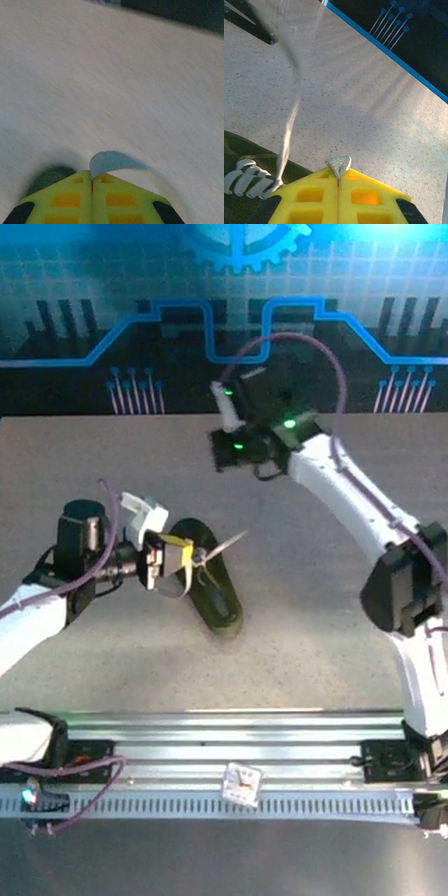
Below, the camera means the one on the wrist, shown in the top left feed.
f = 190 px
Measured against the claw, the pale strip at (113, 160) lies right.
Along the tool axis, the pale strip at (113, 160) sits beyond the tool tip by 16 centimeters.
